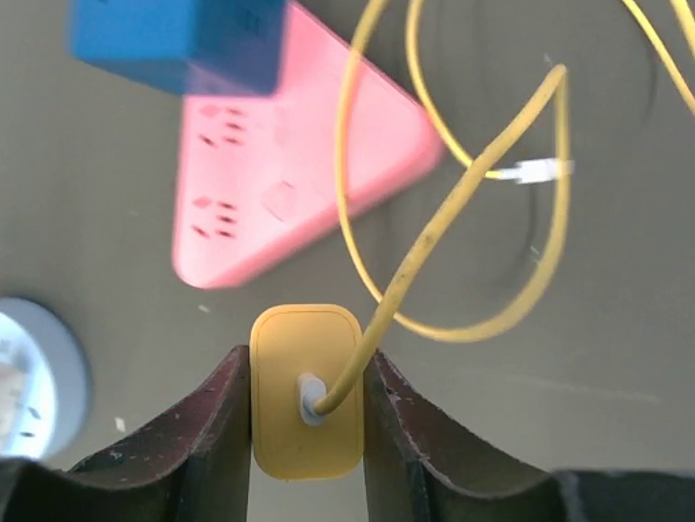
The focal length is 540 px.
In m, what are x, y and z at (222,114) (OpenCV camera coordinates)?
(-0.056, -0.065, 0.241)

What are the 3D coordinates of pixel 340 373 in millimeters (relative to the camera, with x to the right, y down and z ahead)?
(-2, 28, 131)

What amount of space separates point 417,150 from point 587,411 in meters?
0.15

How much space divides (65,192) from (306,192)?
0.16m

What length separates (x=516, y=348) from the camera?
25.4 cm

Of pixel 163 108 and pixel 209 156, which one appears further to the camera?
pixel 163 108

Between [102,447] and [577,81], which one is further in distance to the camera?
[102,447]

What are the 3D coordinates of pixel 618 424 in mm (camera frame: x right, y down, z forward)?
(124, 75, 246)

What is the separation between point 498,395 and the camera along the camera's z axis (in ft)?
0.84

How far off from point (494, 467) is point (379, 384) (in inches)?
1.67

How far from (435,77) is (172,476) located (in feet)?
0.75

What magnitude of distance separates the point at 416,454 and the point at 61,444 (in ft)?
0.96

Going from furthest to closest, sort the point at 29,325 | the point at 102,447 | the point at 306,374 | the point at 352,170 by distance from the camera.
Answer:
the point at 102,447 > the point at 29,325 > the point at 352,170 > the point at 306,374

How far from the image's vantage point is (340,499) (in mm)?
276

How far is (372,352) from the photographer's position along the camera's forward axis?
127 mm

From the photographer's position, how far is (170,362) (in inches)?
11.50

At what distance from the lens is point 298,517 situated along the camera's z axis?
0.28 m

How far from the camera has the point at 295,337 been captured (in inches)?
5.12

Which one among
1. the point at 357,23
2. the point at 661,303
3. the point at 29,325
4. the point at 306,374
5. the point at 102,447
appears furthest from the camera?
the point at 102,447

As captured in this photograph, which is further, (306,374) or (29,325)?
(29,325)

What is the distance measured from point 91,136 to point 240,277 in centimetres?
12.5

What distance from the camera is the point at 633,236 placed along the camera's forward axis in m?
0.24

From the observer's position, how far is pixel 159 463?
0.235ft
